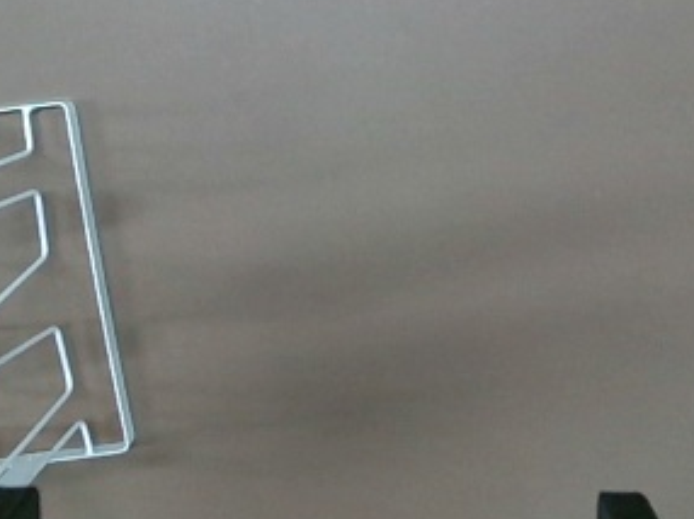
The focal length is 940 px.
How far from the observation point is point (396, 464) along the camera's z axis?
2.032ft

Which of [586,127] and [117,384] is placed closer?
[586,127]

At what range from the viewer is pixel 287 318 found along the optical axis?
59.9 centimetres

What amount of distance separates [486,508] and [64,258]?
1.024 feet

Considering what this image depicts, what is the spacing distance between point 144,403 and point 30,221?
13.6 cm

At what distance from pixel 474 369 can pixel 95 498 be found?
0.852ft

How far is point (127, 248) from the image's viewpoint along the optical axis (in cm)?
59.4

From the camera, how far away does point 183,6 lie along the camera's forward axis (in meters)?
0.555

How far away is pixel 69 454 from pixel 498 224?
31.0 centimetres

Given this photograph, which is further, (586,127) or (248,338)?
(248,338)

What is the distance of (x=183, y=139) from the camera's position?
22.62 inches

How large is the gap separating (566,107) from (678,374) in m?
0.184

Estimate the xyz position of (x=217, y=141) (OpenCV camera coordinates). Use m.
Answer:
(-0.079, -0.072, 0.574)

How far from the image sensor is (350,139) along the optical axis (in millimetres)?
569

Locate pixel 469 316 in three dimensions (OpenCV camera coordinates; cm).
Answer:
(7.7, 3.5, 59.3)

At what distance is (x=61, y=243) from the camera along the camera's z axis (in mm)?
594

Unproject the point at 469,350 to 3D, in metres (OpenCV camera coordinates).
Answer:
(0.077, 0.056, 0.598)

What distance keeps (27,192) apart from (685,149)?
15.87 inches

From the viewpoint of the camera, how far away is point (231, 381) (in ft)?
2.007

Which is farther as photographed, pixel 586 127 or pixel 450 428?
pixel 450 428

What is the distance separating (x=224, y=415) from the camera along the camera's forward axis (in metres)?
0.618
